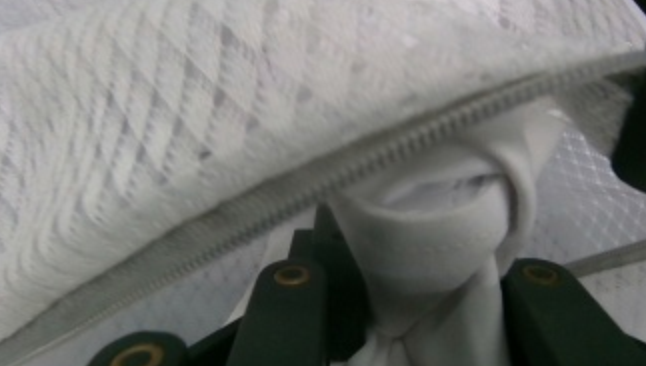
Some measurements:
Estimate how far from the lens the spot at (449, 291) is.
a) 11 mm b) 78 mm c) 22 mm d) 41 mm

b

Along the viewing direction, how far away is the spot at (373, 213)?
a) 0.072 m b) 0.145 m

a

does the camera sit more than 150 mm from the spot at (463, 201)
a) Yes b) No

b

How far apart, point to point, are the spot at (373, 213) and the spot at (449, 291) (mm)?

21 mm

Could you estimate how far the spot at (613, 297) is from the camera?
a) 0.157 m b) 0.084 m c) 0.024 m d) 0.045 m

a

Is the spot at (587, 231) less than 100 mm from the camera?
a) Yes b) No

b

